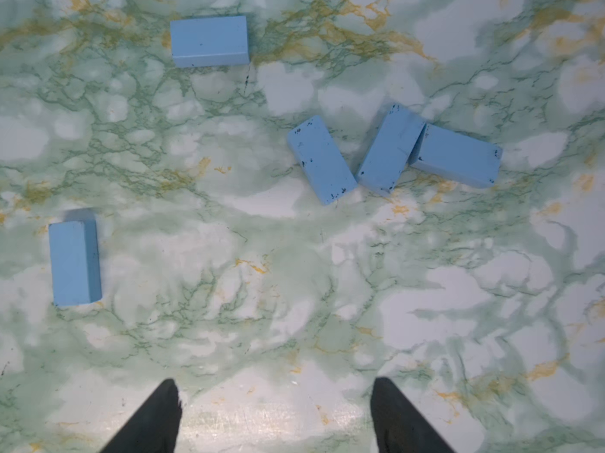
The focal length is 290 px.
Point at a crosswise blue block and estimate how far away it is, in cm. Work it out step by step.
Position in the image: (452, 155)
Edges: (416, 144), (498, 171)
Size in pixels = sqrt((498 - 416)**2 + (171 - 144)**2) = 86 px
True size ~ 6.5 cm
Distance from the camera = focal length * true size / size in pixels = 290 * 6.5 / 86 = 21.9 cm
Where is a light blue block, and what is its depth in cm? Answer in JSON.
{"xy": [75, 256], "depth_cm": 21.8}
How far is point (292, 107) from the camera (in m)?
0.240
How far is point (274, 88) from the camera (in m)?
0.241
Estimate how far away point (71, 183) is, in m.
0.236
